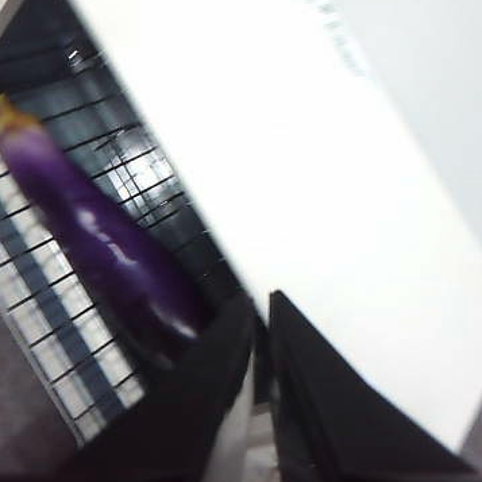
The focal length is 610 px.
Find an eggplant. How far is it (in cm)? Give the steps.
Position in the image: (128, 273)
Edges: (62, 249), (118, 203)
Span in the image = √((118 − 62)² + (249 − 203)²) = 72 px
Real span ≈ 4.2 cm
Distance = focal length × real span ÷ span in the image = 610 × 4.2 ÷ 72 = 35.6 cm
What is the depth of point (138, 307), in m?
0.338
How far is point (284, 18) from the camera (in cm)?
38.0
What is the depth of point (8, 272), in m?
0.405
